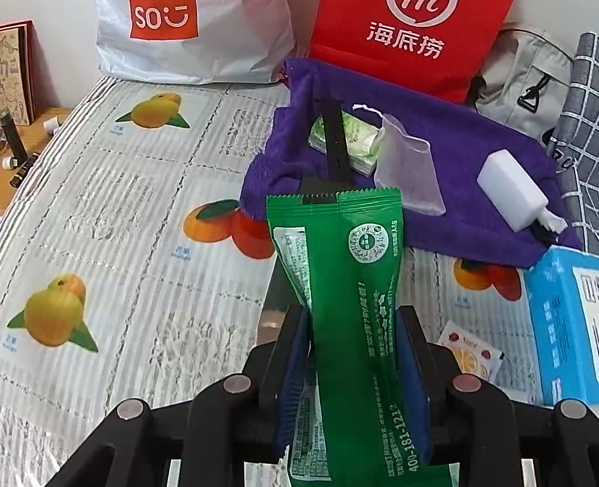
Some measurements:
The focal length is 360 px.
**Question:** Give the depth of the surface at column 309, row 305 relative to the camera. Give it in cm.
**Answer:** 12.3cm or so.

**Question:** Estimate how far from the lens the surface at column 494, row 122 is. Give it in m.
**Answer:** It's about 0.408m away.

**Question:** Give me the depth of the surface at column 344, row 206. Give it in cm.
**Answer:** The surface at column 344, row 206 sits about 13.6cm away.

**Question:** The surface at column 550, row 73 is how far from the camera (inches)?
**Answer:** 14.4in.

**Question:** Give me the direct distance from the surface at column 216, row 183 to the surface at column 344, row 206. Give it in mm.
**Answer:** ~215mm

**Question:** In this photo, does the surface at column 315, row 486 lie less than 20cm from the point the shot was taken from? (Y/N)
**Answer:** Y

